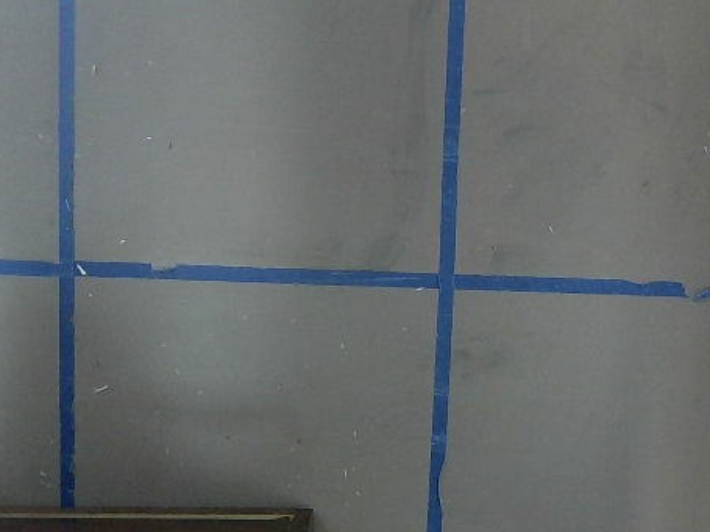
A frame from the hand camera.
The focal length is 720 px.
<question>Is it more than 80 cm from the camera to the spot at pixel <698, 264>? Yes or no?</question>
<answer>No</answer>
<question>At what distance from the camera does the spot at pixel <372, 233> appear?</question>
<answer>46.4 cm</answer>
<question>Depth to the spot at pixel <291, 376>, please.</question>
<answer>47.3 cm</answer>
